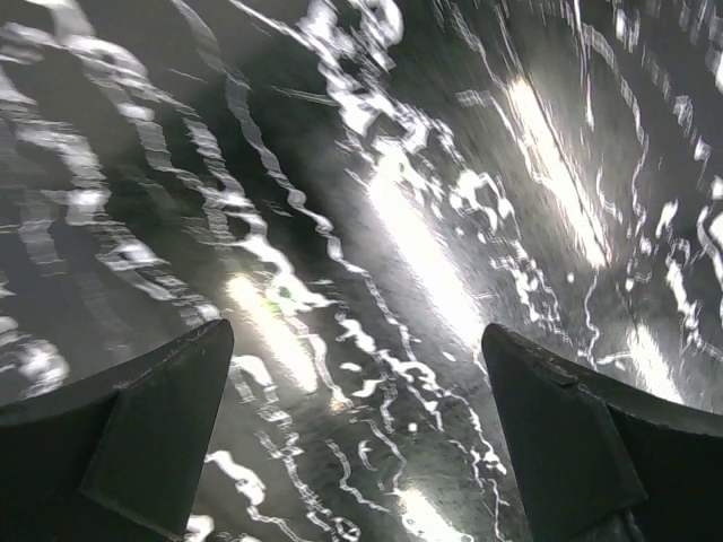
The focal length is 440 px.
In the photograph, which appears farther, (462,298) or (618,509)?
(462,298)

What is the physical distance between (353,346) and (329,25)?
0.638 feet

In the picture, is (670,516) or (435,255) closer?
(670,516)

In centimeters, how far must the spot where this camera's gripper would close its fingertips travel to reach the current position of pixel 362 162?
14.6

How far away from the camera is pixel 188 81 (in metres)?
0.240

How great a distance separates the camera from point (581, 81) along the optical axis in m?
0.276

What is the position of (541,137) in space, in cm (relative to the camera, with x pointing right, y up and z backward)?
(11.4, 8.8, -28.1)

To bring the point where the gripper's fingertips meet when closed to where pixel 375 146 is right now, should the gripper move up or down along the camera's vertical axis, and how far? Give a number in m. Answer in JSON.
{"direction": "up", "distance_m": 0.097}

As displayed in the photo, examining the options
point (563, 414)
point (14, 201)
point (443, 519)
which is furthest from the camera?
point (443, 519)

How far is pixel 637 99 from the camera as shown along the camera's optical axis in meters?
0.285

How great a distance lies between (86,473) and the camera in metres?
0.071

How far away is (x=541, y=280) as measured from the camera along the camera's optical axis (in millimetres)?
306

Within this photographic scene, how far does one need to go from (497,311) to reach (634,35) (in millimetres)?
195

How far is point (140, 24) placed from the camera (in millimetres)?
230

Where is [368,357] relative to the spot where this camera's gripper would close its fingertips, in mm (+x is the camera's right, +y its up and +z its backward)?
(6, -37, -150)

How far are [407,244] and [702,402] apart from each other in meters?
0.291

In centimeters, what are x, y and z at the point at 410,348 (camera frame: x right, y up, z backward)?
(3.3, -5.0, -30.3)

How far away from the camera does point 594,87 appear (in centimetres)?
27.8

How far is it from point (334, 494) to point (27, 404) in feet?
0.940

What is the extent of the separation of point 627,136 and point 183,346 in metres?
0.305

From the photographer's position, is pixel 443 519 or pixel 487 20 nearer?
pixel 487 20

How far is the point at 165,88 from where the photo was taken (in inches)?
9.41

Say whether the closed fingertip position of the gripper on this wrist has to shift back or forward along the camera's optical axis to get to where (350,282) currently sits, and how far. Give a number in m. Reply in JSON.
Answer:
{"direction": "forward", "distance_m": 0.135}

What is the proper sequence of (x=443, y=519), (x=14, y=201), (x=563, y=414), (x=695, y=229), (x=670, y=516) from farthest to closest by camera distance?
(x=443, y=519), (x=695, y=229), (x=14, y=201), (x=563, y=414), (x=670, y=516)

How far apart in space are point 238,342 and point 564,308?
0.227 m

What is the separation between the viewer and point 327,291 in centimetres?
28.3

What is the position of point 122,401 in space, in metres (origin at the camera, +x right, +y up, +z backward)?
(-0.045, -0.023, -0.081)
